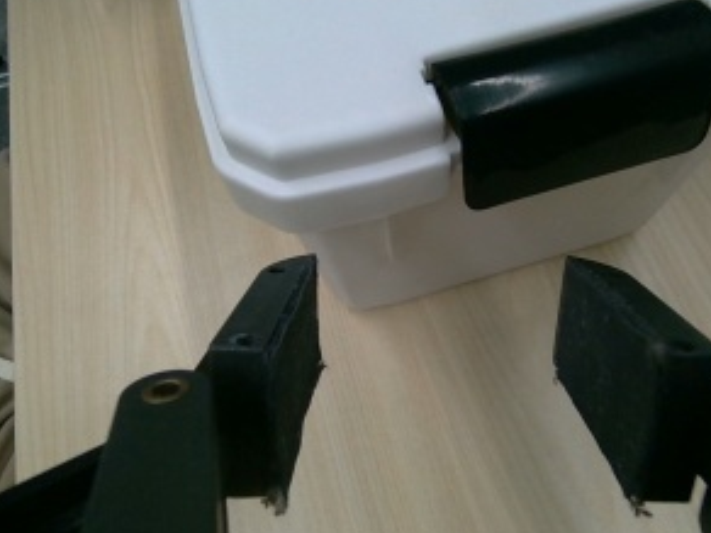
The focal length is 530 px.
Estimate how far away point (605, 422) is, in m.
0.084
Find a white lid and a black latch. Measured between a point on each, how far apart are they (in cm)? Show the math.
White lid: at (317, 37), depth ~ 13.1 cm
Black latch: at (578, 103), depth ~ 12.0 cm
Offset across the image ~ 6.4 cm
Depth offset = 13.1 - 12.0 = 1.1 cm
Total distance = sqrt(offset across the image**2 + depth offset**2) = sqrt(6.4**2 + 1.1**2) = 6.5 cm
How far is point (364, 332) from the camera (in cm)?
25.1
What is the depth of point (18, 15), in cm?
35.2
